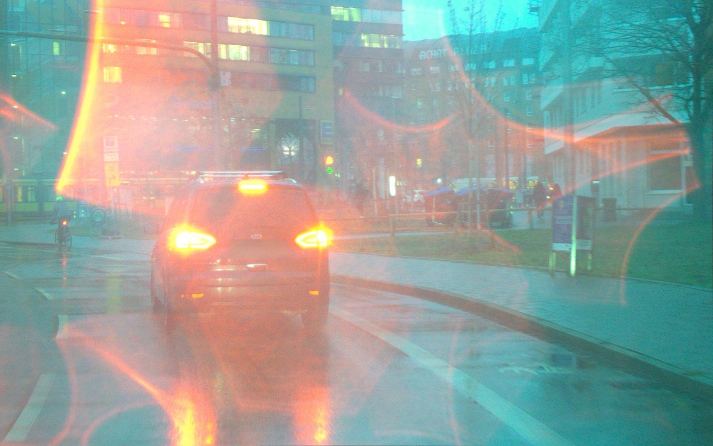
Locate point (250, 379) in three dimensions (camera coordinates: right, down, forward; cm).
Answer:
(-108, 166, 1324)

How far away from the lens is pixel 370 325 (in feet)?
43.6

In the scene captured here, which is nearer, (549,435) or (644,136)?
(549,435)

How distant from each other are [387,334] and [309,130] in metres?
2.32

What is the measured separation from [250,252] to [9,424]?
15.9 ft

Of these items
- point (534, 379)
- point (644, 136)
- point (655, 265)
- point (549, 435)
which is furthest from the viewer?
point (644, 136)

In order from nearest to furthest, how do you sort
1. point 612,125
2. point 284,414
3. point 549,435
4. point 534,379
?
point 549,435 < point 534,379 < point 284,414 < point 612,125

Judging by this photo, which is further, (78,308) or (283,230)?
(78,308)

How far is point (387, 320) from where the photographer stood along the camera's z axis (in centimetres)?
1335

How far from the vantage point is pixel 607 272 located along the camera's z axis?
20098mm

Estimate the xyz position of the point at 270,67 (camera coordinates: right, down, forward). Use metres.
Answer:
(-0.88, -1.59, 13.42)

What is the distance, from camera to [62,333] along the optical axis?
46.8m

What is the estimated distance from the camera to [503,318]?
51.7ft

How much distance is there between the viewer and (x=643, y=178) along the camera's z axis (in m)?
55.5

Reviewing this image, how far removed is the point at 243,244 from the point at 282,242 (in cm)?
41

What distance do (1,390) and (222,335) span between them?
10.8 ft

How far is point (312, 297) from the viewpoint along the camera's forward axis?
13.4m

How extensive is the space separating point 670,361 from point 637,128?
148ft

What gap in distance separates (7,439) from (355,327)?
18.6ft

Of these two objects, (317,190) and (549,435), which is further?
(317,190)

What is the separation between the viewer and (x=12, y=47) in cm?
3113

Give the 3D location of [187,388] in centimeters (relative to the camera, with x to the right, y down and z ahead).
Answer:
(-171, 173, 1308)

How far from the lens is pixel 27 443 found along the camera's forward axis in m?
8.03
